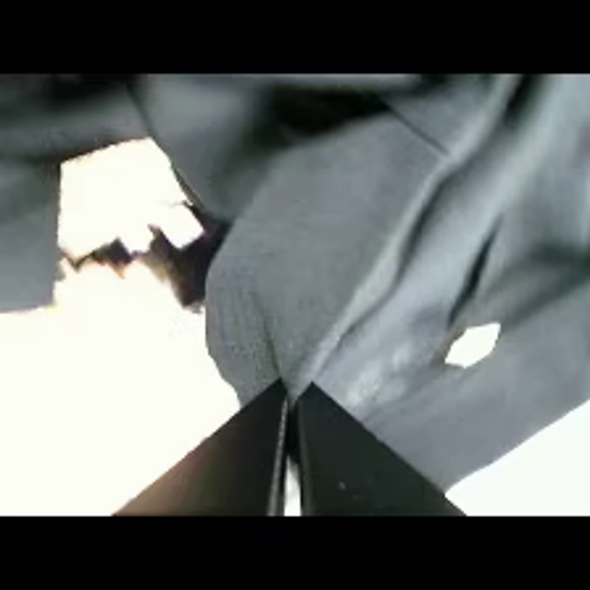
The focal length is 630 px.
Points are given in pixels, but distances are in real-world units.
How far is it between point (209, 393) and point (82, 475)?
2.31 inches

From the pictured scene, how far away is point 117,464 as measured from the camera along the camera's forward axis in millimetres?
252

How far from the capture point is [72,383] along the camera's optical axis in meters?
0.24

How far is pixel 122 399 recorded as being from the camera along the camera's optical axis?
0.24m

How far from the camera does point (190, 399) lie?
25.2 cm

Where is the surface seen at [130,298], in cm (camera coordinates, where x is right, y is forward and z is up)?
(-5.2, 23.0, 0.2)

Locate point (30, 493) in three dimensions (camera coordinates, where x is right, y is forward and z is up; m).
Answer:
(-0.094, 0.243, -0.073)

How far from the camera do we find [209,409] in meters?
0.26

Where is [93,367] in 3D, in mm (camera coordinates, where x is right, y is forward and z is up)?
(-68, 236, -23)

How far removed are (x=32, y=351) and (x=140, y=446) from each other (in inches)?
2.28

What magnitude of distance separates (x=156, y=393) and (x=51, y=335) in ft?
0.15

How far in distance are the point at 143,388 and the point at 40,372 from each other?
0.125ft

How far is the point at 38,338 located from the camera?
0.23m

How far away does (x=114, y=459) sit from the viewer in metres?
0.25

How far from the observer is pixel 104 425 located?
0.24 meters

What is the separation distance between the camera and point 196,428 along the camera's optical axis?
256 millimetres
